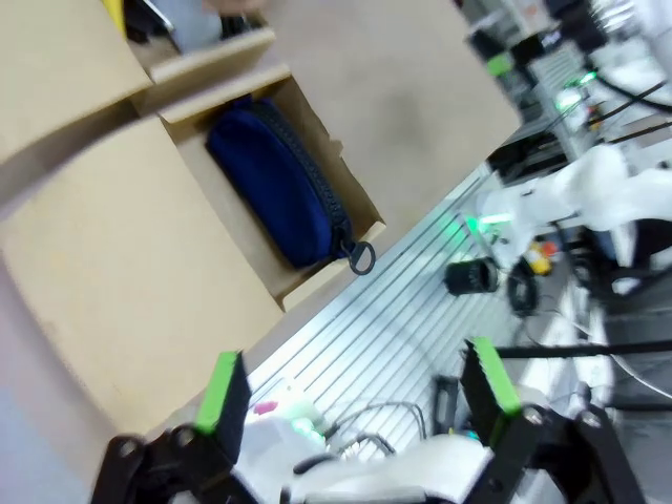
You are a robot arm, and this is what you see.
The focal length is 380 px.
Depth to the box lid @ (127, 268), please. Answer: It's about 12.1 in away.
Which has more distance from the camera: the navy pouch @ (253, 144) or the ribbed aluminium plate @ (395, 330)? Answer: The ribbed aluminium plate is farther.
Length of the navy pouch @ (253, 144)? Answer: Around 8.5 in long.
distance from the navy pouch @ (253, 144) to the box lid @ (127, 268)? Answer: They're about 8.0 in apart.
